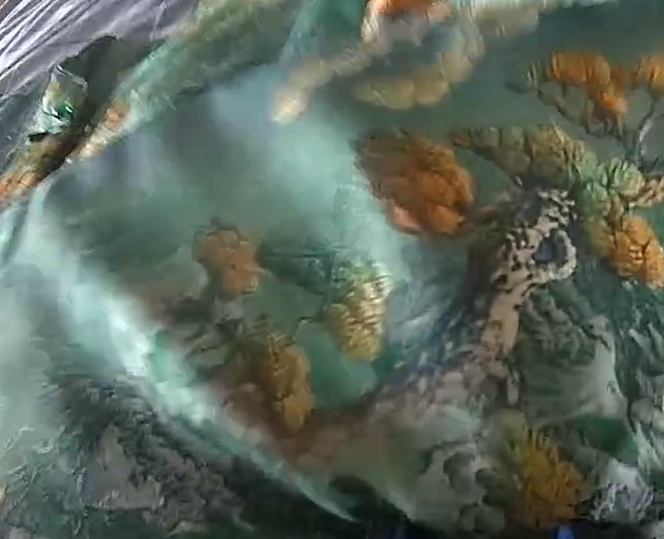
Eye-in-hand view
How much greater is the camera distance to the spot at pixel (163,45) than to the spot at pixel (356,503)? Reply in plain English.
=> By about 8.8 inches.
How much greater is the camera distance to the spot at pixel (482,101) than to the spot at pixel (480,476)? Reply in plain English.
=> By about 1.4 inches.
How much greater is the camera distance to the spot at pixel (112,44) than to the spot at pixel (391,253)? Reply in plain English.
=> By about 10.6 inches.
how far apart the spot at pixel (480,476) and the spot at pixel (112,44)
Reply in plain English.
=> Around 16.0 inches, point to point.
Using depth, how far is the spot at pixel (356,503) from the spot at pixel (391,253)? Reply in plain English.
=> About 1.9 inches, straight-line.
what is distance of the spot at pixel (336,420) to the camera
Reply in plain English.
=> It's roughly 4.0 inches from the lens.
